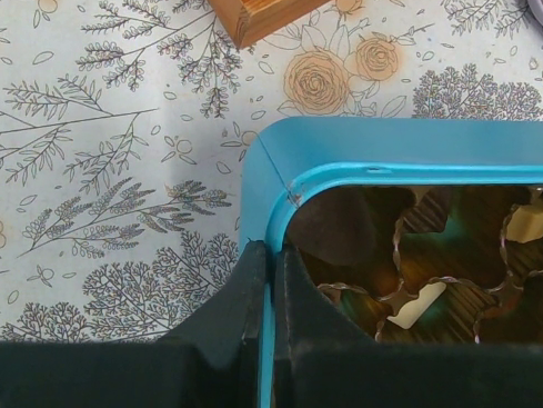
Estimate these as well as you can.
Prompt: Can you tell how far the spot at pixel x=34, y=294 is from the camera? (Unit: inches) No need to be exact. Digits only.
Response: 10

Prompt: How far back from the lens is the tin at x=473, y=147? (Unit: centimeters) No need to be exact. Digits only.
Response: 16

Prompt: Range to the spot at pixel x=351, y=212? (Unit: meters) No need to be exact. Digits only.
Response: 0.18

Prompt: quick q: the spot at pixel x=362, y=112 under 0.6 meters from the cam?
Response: yes

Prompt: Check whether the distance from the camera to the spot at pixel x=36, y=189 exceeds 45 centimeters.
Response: no

